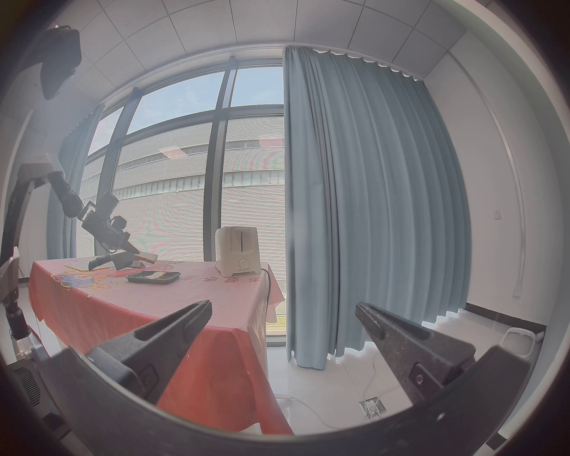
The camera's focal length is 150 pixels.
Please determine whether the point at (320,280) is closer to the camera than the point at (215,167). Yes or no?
Yes.

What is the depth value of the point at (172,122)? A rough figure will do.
~43 in.

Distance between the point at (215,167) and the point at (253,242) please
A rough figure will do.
~34 in.

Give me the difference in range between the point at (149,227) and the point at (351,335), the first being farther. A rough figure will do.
~6 in.

